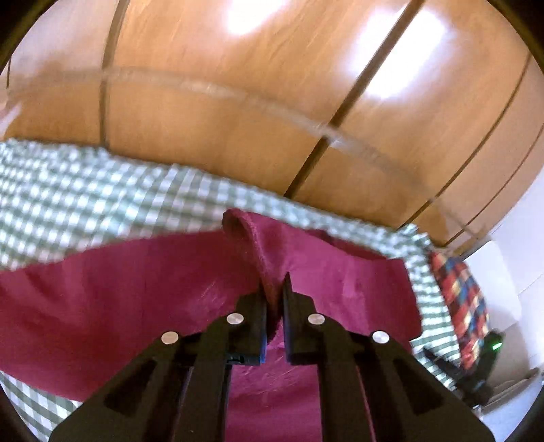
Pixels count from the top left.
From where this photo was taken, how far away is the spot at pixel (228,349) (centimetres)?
approx. 6.4 centimetres
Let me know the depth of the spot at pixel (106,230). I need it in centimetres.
approx. 21.1 centimetres
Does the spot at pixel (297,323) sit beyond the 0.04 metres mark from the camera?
yes
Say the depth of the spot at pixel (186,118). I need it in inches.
approx. 11.1 inches
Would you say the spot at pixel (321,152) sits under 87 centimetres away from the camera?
yes
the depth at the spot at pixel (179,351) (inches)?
approx. 2.4 inches
